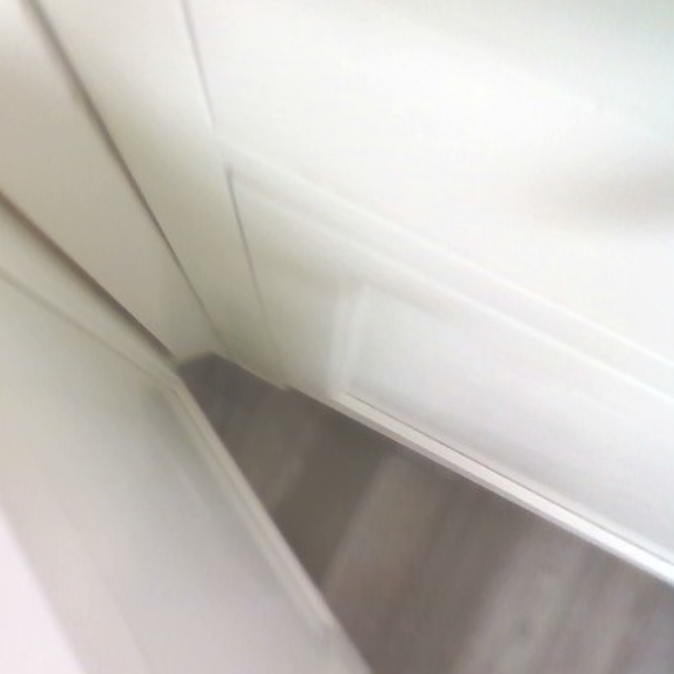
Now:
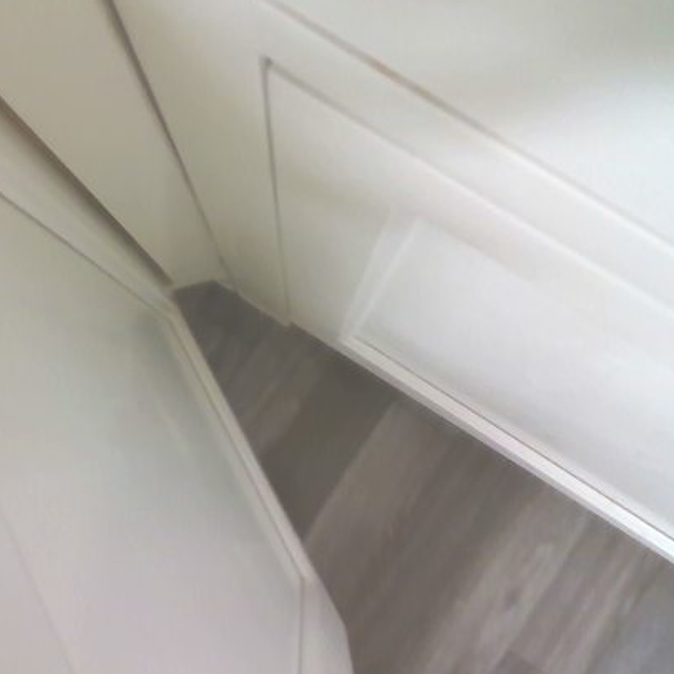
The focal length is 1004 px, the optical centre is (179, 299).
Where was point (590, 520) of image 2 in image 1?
[585, 548]
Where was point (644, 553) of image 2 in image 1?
[643, 575]
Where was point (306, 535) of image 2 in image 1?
[324, 585]
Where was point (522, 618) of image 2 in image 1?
[535, 648]
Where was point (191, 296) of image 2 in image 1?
[194, 368]
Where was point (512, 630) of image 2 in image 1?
[526, 660]
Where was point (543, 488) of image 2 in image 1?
[540, 522]
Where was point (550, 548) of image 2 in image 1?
[553, 578]
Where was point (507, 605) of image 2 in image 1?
[519, 637]
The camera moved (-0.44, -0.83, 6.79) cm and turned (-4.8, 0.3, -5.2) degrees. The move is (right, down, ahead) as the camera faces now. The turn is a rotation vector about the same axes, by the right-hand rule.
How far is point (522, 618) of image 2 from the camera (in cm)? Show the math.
Match in image 1: (535, 648)
Lens distortion: small
With the camera's turn undone = (535, 648) rotated by (4.8, -0.3, 5.2) degrees = (491, 585)
Parallax in y = 585 − 618 = -33 px
Pixels from centre = 585 − 299 = 286 px
Depth = (focal length × move down − pixels from centre × move ahead) ÷ parallax = (1004 × (-0.83) − 286 × 6.79) ÷ (-33) = (-833.32 − 1941.94) ÷ (-33) = -2775.26 ÷ (-33) = 84.1 cm
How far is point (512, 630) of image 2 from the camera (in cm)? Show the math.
Match in image 1: (526, 660)
Lens distortion: small
With the camera's turn undone = (526, 660) rotated by (4.8, -0.3, 5.2) degrees = (481, 596)
Parallax in y = 596 − 630 = -34 px
Pixels from centre = 596 − 299 = 297 px
Depth = (focal length × move down − pixels from centre × move ahead) ÷ parallax = (1004 × (-0.83) − 297 × 6.79) ÷ (-34) = (-833.32 − 2016.63) ÷ (-34) = -2849.95 ÷ (-34) = 83.8 cm
